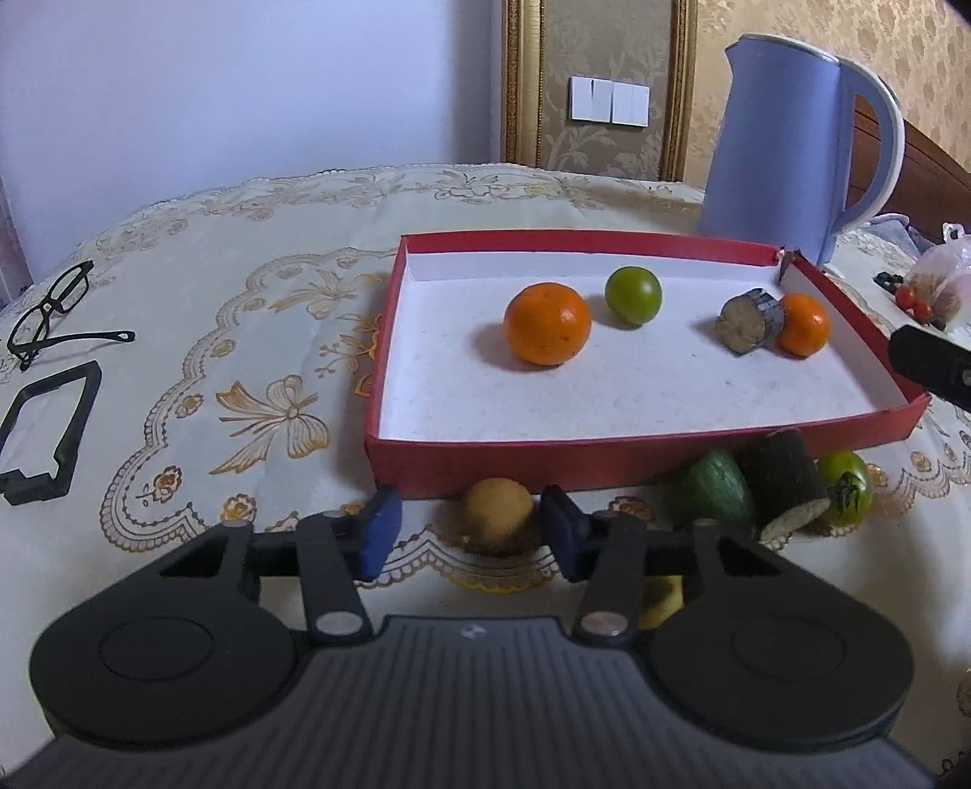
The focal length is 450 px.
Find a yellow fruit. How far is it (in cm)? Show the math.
Pixel: (499, 514)
Endpoints: (473, 543), (513, 480)
Apparent span = sqrt((513 - 473)^2 + (543 - 480)^2) = 75 px
Actual span ≈ 2.5 cm
Distance from the camera = focal length * actual span / apparent span = 450 * 2.5 / 75 = 15.0 cm
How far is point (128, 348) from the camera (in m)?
0.25
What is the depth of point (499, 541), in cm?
14.3
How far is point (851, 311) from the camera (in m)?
0.24
